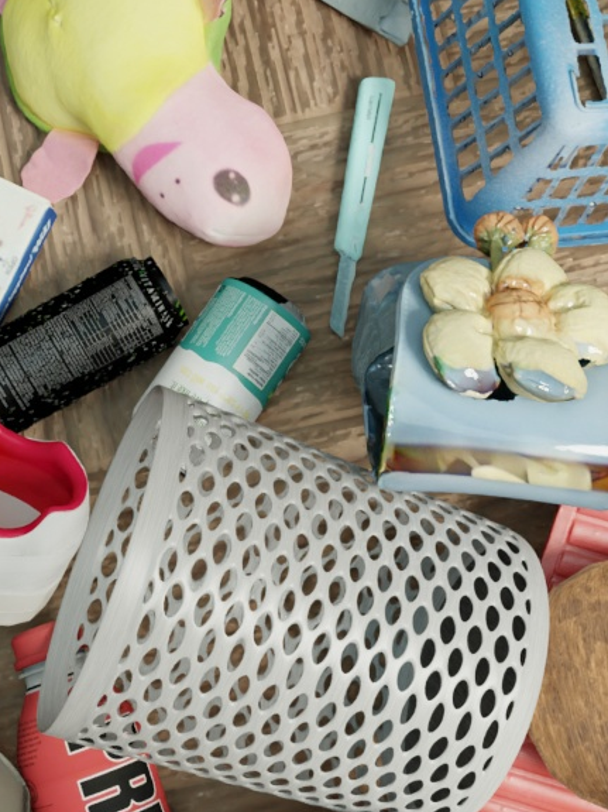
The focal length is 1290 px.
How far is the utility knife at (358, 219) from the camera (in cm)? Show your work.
Edges: (377, 77), (338, 335)
True size across the line of sight ≈ 14.1 cm
Size in the image = sqrt((377 - 338)^2 + (335 - 77)^2) = 261 px
Depth = focal length * true size / size in the image = 1290 * 14.1 / 261 = 69.7 cm
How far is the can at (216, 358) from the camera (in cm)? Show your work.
Edges: (144, 400), (306, 326)
True size across the line of sight ≈ 9.1 cm
Size in the image = sqrt((306 - 144)^2 + (400 - 326)^2) = 178 px
Depth = focal length * true size / size in the image = 1290 * 9.1 / 178 = 65.9 cm
